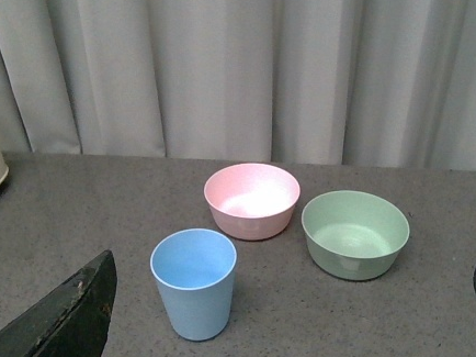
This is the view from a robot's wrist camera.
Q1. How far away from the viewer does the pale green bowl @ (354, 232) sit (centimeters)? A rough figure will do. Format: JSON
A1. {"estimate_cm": 54}

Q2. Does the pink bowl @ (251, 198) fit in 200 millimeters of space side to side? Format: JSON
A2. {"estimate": true}

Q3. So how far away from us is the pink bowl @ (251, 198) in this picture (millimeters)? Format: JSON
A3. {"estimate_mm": 609}

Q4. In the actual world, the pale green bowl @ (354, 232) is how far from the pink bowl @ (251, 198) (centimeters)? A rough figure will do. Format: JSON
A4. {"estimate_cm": 15}

